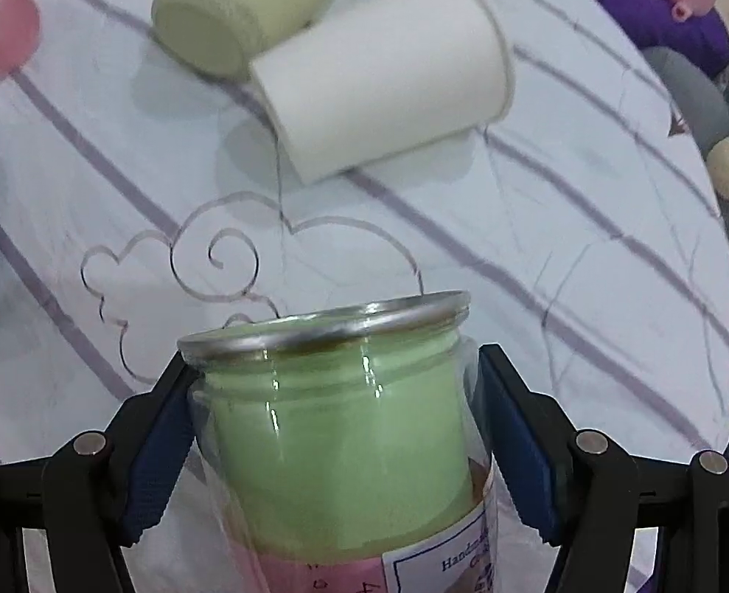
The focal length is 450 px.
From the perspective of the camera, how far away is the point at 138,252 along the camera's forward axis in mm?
165

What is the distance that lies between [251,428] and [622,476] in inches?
2.67

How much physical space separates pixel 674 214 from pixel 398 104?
0.545 feet

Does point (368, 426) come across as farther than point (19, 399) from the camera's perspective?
No

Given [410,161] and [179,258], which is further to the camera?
[410,161]

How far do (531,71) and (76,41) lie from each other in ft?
0.86

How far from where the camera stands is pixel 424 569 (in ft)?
0.24

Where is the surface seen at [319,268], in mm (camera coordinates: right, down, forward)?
(-17, -10, 172)

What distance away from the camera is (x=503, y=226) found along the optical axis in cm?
18.5

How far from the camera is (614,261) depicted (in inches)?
7.36

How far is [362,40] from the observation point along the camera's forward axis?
5.44 inches

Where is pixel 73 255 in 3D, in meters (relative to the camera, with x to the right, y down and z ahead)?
(-0.121, -0.013, 0.161)

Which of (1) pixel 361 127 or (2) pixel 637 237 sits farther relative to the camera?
(2) pixel 637 237

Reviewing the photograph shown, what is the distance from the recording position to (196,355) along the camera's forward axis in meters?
0.08

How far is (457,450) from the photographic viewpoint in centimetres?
8.4

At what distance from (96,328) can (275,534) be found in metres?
0.12

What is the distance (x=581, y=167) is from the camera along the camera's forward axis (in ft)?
0.65

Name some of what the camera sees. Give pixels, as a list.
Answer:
- clear jar [339, 442]
